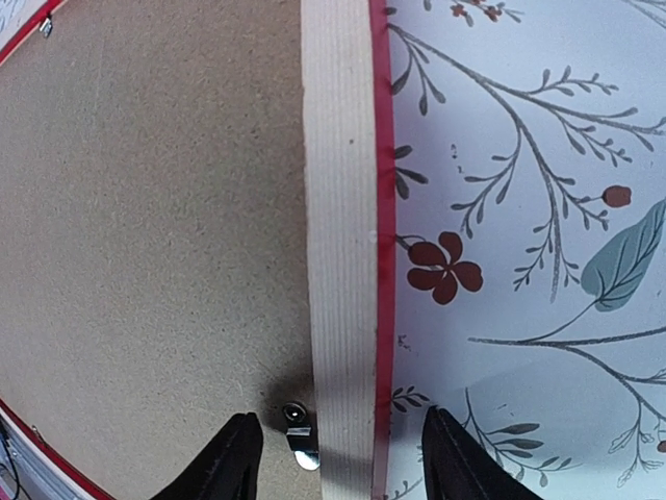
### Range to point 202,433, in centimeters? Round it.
12

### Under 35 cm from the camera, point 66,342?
yes

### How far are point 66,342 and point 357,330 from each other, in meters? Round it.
0.16

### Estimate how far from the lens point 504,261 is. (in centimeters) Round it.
8

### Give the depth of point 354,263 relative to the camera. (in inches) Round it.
3

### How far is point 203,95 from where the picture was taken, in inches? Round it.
4

